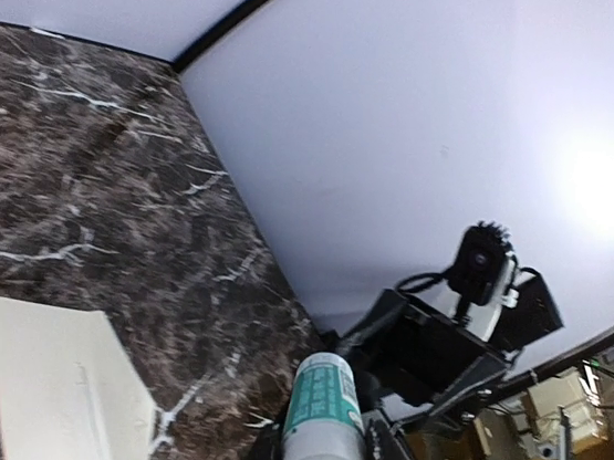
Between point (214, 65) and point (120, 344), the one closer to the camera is point (120, 344).
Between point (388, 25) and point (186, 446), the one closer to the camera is point (186, 446).
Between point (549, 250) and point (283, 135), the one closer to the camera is point (549, 250).
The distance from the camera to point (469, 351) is 0.24m.
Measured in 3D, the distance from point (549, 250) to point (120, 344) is 0.74m.
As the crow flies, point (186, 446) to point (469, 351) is 0.33m.
